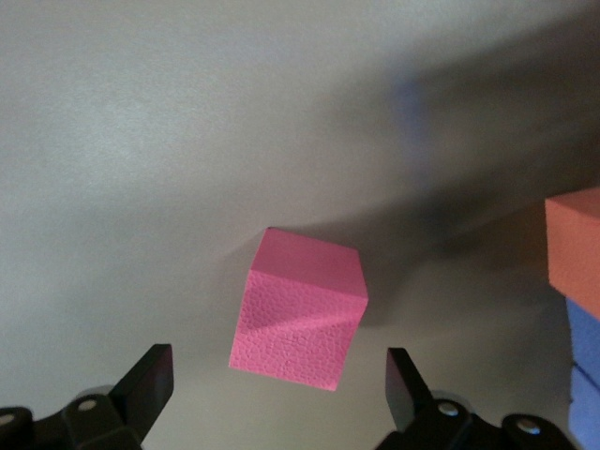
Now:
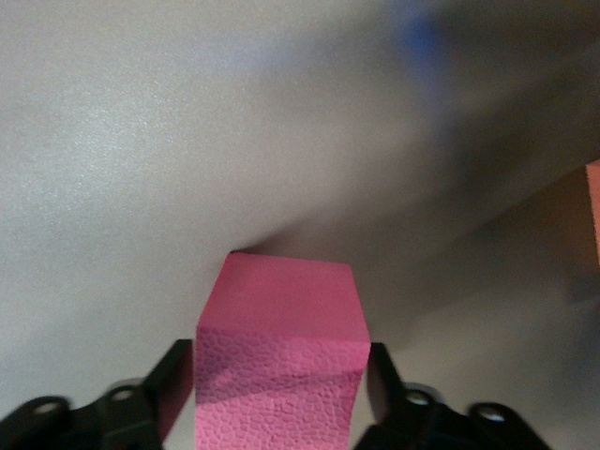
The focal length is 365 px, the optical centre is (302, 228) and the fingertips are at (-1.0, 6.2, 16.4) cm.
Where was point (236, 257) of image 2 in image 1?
[273, 231]
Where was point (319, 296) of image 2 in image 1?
[333, 265]
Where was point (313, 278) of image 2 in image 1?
[330, 254]
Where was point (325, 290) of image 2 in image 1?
[338, 263]
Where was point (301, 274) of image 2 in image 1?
[321, 249]
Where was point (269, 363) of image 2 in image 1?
[295, 304]
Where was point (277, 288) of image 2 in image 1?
[304, 256]
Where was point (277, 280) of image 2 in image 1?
[303, 252]
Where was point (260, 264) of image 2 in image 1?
[291, 239]
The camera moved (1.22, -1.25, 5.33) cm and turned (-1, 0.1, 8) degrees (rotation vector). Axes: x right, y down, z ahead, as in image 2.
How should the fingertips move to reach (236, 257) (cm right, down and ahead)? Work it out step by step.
In image 1: (273, 231)
Lens distortion: small
Without the rotation = (273, 231) rotated by (1, -0.1, -8) degrees = (273, 229)
Disparity in x = 273 − 236 = 37 px
Pixels from centre = 273 − 302 = -29 px
Depth = (focal length × move right − pixels from centre × move ahead) ÷ disparity = (365 × 1.22 − (-29) × 5.33) ÷ 37 = (445.3 − (-154.57)) ÷ 37 = 599.87 ÷ 37 = 16.2 cm
Right of the camera = (x − centre x) × depth ÷ focal length = (236 − 302) × 16.2 ÷ 365 = -2.9 cm
Down from the camera = (y − centre y) × depth ÷ focal length = (257 − 228) × 16.2 ÷ 365 = 1.3 cm
Offset = (right, down, depth) − fingertips = (-2.9, 1.3, 16.2) − (-1.0, 6.2, 16.4) = (-1.9, -4.9, -0.2) cm
Between the fingers? no
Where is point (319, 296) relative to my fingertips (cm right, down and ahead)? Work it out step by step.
In image 1: (333, 265)
Lens distortion: small
Without the rotation = (333, 265) rotated by (1, -0.1, -8) degrees = (337, 254)
Disparity in y = 254 − 296 = -42 px
Pixels from centre = 254 − 228 = 26 px
Depth = (focal length × move down − pixels from centre × move ahead) ÷ disparity = (365 × (-1.25) − 26 × 5.33) ÷ (-42) = (-456.25 − 138.58) ÷ (-42) = -594.83 ÷ (-42) = 14.2 cm
Right of the camera = (x − centre x) × depth ÷ focal length = (319 − 302) × 14.2 ÷ 365 = 0.7 cm
Down from the camera = (y − centre y) × depth ÷ focal length = (296 − 228) × 14.2 ÷ 365 = 2.6 cm
Offset = (right, down, depth) − fingertips = (0.7, 2.6, 14.2) − (-1.0, 6.2, 16.4) = (1.7, -3.6, -2.2) cm
Between the fingers? no
